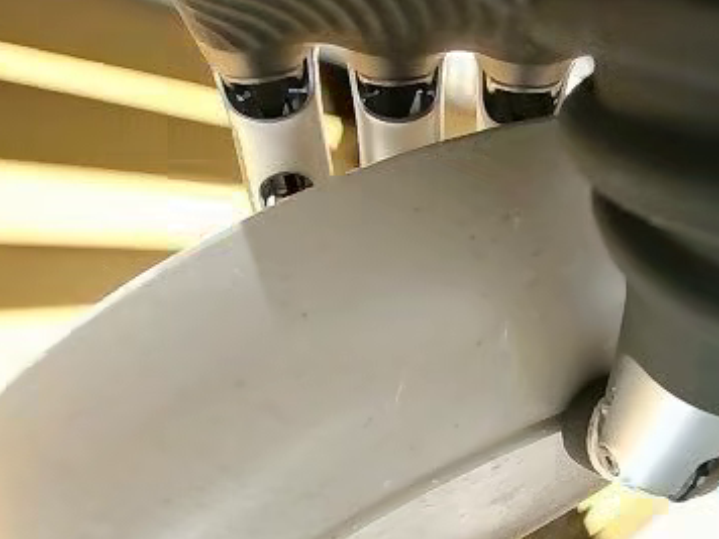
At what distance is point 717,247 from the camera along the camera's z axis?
0.065 meters

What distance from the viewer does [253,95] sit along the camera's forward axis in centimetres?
13.8

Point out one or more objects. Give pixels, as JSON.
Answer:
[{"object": "plate", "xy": [285, 420]}]

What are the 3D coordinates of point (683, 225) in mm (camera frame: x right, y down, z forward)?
(33, -5, 62)

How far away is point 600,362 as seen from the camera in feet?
0.368

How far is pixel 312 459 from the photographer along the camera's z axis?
0.110 metres

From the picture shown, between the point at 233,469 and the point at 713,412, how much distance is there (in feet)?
0.257

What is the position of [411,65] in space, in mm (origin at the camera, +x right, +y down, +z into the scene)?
(10, -39, 128)

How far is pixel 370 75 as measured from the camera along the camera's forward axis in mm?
139

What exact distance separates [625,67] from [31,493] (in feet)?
0.381

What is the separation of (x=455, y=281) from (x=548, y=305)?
0.018 metres

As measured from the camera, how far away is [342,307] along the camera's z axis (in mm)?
106

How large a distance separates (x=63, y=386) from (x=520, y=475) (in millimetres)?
128

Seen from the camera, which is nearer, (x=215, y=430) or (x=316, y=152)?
(x=215, y=430)

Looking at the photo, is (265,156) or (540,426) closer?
(540,426)

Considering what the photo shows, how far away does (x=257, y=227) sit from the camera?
0.349 ft

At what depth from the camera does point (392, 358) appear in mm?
108

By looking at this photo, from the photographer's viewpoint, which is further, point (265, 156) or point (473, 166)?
point (265, 156)
